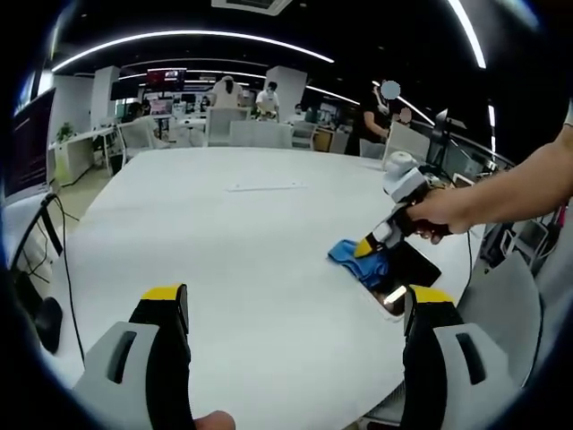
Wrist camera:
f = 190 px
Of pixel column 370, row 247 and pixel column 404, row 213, pixel column 404, row 213 is higher.
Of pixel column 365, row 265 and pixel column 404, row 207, pixel column 365, row 265 is lower.
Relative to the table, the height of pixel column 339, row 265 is 0.00 m.
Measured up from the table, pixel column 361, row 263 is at 0.03 m.
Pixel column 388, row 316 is 0.00 m above the table.
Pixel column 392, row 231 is 0.10 m above the table.
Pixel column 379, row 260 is 0.04 m above the table.
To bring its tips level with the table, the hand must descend 0.13 m.
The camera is 0.23 m above the table.
